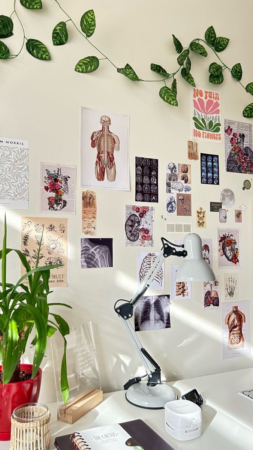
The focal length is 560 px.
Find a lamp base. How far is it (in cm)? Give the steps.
Pixel: (150, 395)
Endpoints: (125, 394), (177, 396)
Size in the image = √((177 − 125)² + (396 − 394)²) = 52 px
Physical size ≈ 15.4 cm
Depth = focal length × physical size ÷ size in the image = 560 × 15.4 ÷ 52 = 165.8 cm
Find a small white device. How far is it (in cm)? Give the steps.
Pixel: (183, 420)
Endpoints: (173, 400), (192, 438)
Size in the image = √((192 − 173)² + (438 − 400)²) = 42 px
Physical size ≈ 11.5 cm
Depth = focal length × physical size ÷ size in the image = 560 × 11.5 ÷ 42 = 153.3 cm
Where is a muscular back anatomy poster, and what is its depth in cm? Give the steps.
Pixel: (105, 150)
Endpoints: (101, 111), (108, 188)
Size in the image = √((108 − 101)² + (188 − 111)²) = 77 px
Physical size ≈ 25.3 cm
Depth = focal length × physical size ÷ size in the image = 560 × 25.3 ÷ 77 = 184.0 cm
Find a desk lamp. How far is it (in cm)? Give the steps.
Pixel: (125, 312)
Endpoints: (137, 405), (187, 234)
Size in the image = √((187 − 137)² + (405 − 234)²) = 178 px
Physical size ≈ 54.5 cm
Depth = focal length × physical size ÷ size in the image = 560 × 54.5 ÷ 178 = 171.5 cm
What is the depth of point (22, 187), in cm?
170.3
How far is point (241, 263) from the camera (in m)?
2.063
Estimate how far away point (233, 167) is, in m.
2.066
